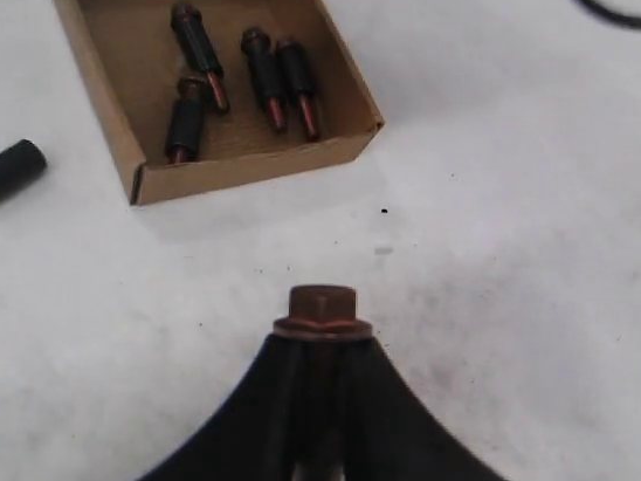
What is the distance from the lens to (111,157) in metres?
0.345

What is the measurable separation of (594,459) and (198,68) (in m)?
0.358

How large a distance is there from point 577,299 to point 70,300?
346 mm

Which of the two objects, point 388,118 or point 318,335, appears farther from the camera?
point 388,118

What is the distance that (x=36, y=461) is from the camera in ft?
0.855

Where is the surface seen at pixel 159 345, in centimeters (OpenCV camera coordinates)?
(-8.4, 5.5, 30.4)

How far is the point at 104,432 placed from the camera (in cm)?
27.6

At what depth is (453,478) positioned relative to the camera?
70 mm

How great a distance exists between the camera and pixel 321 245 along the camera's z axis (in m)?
0.373

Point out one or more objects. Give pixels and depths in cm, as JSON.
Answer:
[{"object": "loose black sleeve", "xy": [6, 172], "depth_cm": 30.1}, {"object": "copper bolt", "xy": [323, 307], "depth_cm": 11.1}, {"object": "box", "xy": [248, 172], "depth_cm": 34.6}]

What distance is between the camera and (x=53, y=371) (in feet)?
0.919

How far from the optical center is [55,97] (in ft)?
1.155

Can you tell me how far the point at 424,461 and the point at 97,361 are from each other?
0.823ft

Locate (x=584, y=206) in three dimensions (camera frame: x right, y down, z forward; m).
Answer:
(0.222, -0.029, 0.491)

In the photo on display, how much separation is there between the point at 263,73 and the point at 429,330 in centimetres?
20.7

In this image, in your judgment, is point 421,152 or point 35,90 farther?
point 421,152

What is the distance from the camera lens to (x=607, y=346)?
1.381 ft
